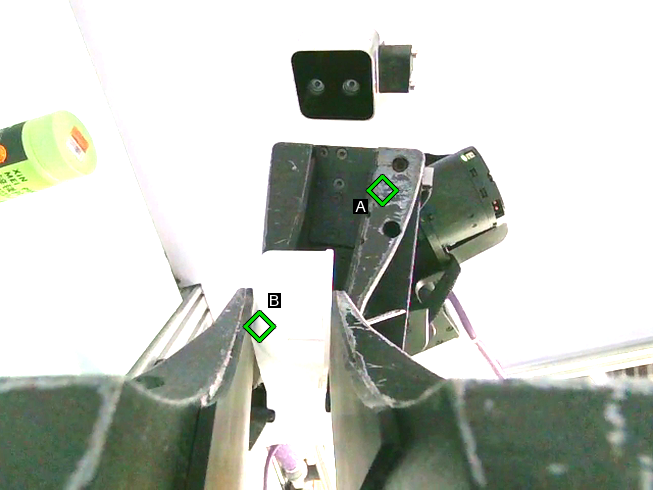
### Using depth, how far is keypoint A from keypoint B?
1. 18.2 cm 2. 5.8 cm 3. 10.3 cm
3.

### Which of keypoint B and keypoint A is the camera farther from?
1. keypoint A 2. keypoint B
1.

